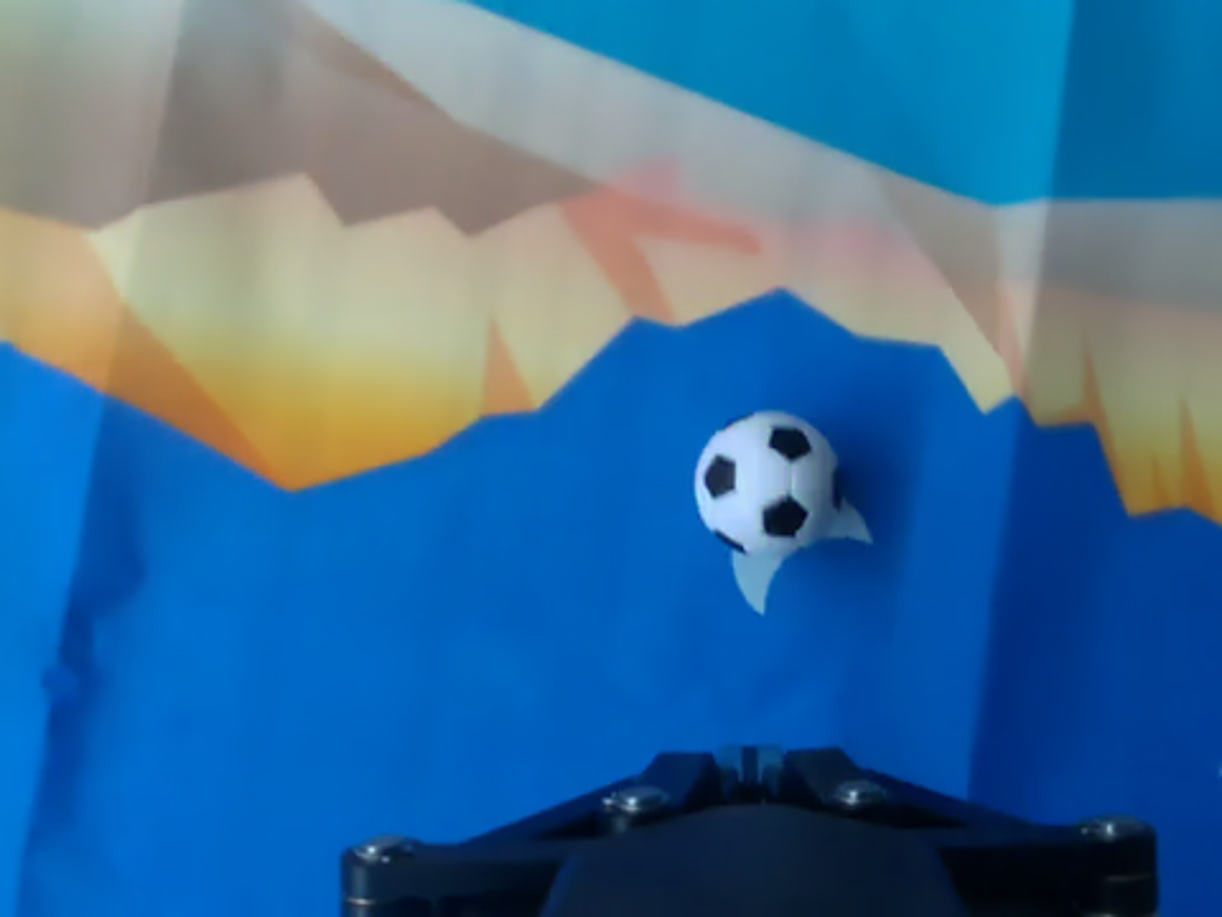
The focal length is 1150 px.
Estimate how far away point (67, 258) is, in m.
0.298
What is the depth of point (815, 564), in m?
0.293
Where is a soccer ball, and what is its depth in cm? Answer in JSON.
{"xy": [767, 469], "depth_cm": 26.1}
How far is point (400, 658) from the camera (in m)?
0.294
